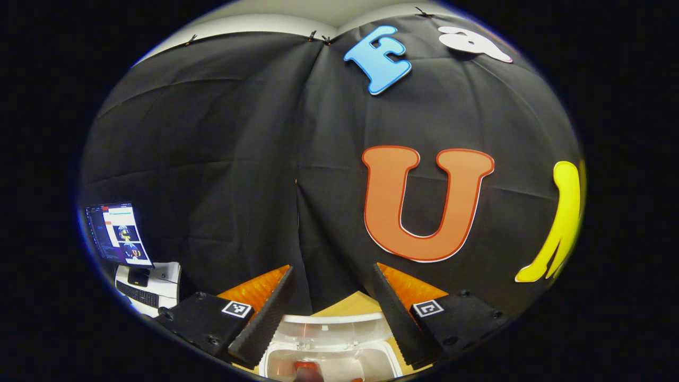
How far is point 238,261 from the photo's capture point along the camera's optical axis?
1.856ft

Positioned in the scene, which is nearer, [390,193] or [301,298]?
[390,193]

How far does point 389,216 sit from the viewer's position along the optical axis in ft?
1.240

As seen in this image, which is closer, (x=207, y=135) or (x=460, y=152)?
(x=460, y=152)

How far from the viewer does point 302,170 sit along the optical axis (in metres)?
0.543

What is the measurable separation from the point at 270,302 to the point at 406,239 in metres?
0.335

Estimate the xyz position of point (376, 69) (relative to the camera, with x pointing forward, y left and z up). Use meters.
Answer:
(0.350, -0.109, 0.412)

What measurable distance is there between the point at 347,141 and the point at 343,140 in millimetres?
15

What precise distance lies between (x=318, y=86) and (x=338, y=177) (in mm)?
387

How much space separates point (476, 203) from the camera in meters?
0.244

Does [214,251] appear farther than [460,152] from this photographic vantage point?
Yes

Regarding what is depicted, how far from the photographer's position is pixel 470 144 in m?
0.243

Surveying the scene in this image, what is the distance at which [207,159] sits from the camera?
44.5 cm

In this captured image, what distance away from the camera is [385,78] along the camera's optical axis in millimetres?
340

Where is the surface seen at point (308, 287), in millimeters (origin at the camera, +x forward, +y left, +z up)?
(627, 129, -446)

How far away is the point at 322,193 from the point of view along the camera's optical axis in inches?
19.95

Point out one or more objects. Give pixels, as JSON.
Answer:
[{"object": "red pop can", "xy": [303, 365]}]

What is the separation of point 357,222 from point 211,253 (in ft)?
2.024
